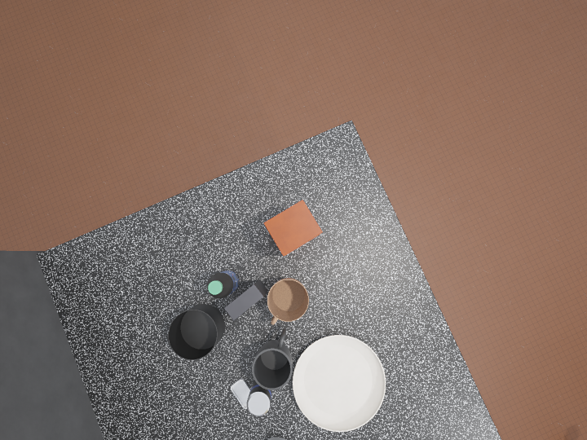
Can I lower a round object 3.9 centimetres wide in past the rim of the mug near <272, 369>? Yes.
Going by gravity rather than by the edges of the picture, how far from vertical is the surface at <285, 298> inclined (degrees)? 90
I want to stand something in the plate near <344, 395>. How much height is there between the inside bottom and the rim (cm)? 2.3
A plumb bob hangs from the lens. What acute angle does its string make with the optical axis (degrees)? 5
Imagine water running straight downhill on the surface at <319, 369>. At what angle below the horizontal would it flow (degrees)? 0
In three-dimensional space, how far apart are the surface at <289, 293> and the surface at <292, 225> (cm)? 26.3
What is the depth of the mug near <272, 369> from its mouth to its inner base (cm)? 11.1
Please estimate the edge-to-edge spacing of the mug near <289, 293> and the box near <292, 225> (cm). 5.5
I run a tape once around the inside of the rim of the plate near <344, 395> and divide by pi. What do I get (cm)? 23.3
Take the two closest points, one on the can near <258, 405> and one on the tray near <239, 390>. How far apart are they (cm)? 0.8
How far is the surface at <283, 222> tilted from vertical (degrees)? 90
